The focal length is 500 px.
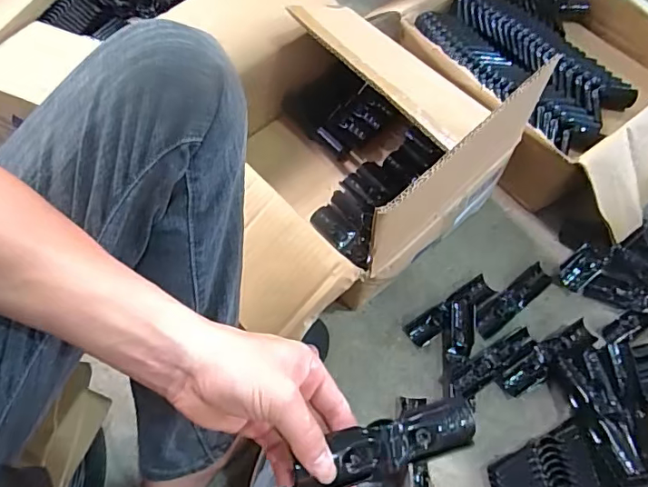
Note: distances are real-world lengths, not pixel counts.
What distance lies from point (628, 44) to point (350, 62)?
0.46m

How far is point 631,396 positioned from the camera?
23.66 inches

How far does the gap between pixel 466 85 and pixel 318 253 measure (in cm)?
31.3

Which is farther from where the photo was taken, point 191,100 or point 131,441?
point 131,441

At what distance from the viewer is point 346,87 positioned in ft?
2.44

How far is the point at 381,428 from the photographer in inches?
13.80

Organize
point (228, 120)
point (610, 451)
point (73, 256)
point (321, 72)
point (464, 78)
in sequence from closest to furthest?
point (73, 256)
point (228, 120)
point (610, 451)
point (464, 78)
point (321, 72)

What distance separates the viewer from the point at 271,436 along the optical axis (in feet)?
1.21

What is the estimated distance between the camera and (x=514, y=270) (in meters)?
0.68

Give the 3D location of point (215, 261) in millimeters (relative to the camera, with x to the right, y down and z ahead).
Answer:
(-93, 15, 431)

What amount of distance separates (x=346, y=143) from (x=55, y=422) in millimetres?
500

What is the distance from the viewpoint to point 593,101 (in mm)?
681

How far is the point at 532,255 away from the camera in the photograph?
689 mm

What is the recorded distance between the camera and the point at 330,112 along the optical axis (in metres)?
0.76

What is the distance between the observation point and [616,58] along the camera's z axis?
2.441 ft

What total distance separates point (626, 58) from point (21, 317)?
828 mm

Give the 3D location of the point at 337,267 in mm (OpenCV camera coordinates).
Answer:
(14, 25, 545)

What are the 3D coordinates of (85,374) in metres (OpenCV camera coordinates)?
(-0.244, 0.133, 0.520)

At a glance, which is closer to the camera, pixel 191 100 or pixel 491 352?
pixel 191 100

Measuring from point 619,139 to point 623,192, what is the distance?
6.7 centimetres

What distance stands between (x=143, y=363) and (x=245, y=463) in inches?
12.83

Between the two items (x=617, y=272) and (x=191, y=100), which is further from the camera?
(x=617, y=272)

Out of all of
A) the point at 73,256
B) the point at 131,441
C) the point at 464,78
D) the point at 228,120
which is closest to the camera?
the point at 73,256
